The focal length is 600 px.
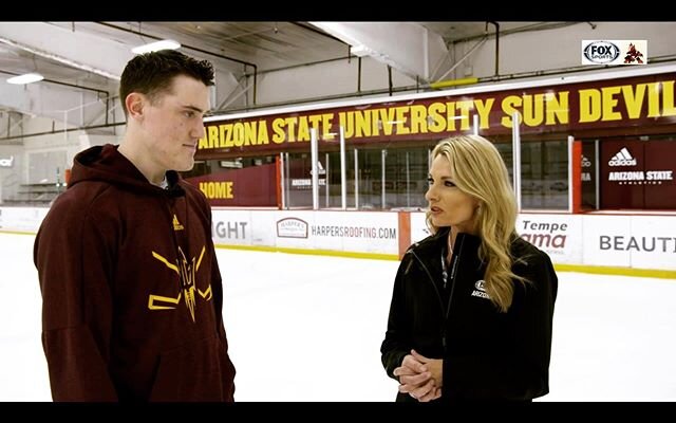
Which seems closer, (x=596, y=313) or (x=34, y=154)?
(x=596, y=313)

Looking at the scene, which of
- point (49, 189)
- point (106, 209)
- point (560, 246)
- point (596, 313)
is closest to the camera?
point (106, 209)

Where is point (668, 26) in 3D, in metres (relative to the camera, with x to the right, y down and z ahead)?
(6.39, -3.57, 11.52)

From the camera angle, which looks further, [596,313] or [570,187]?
[570,187]

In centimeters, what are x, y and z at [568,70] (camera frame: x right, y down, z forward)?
(483, -295, 1246)

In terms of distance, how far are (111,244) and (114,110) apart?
2175 cm

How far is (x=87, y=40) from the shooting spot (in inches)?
513

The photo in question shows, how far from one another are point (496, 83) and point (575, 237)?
216 inches

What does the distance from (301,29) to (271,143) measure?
109 inches

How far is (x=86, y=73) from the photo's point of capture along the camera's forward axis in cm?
1869

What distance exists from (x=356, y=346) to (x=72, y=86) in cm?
1847

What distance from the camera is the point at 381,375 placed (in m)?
3.95

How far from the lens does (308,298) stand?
680cm

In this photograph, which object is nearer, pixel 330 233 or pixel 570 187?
pixel 570 187

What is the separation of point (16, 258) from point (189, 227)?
11264 millimetres

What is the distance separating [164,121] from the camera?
1.47 metres

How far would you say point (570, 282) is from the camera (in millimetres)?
7605

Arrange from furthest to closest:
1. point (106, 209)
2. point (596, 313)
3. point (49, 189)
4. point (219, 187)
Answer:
point (49, 189)
point (219, 187)
point (596, 313)
point (106, 209)

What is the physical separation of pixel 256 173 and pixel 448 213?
12.6 metres

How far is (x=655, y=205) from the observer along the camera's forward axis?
991 cm

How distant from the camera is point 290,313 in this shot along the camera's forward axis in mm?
6004

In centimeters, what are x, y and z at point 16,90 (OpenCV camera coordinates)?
(-983, -370, 1819)

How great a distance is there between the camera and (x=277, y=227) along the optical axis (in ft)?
39.1
